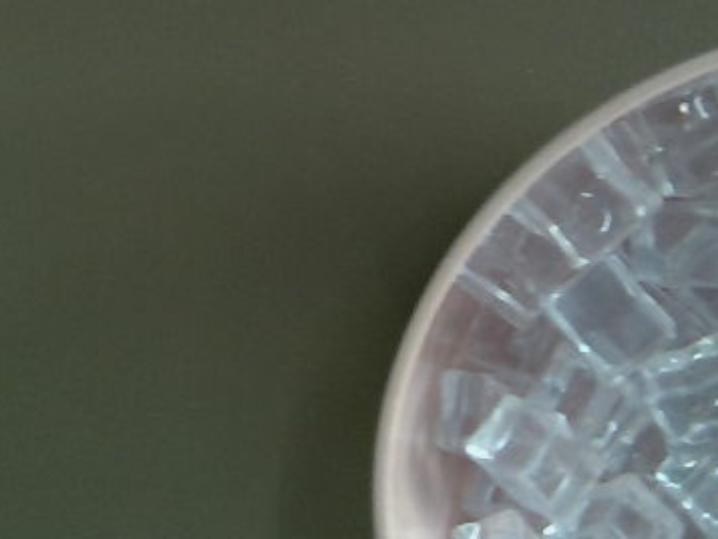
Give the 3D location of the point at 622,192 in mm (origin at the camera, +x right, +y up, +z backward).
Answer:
(57, 17, -204)

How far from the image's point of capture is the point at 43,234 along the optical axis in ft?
0.953

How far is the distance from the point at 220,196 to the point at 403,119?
61 millimetres

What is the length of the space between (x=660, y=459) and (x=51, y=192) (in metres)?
0.191

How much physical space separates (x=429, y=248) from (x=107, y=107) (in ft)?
0.356

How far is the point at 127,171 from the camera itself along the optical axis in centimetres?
28.5

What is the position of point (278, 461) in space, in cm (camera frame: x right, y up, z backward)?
(-2.7, -6.3, -30.8)

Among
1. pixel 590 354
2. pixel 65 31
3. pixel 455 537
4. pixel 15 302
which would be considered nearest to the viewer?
pixel 590 354

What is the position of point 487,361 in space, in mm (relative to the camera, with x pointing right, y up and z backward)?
(34, -24, -250)

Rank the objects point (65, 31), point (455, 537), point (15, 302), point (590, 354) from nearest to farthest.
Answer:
point (590, 354), point (455, 537), point (65, 31), point (15, 302)

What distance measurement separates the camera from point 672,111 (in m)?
0.205

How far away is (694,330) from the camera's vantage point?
23.1 cm

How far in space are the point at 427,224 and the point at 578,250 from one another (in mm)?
79

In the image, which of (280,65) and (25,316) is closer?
(280,65)

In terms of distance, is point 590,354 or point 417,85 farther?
point 417,85

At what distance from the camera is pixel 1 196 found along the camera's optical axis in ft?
0.943

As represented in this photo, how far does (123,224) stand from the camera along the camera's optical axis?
289mm

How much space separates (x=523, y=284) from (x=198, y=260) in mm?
114

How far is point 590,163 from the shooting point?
20.0 cm

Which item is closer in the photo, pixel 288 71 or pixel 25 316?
pixel 288 71

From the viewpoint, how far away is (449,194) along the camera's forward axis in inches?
11.21

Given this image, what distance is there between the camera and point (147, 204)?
0.287 metres
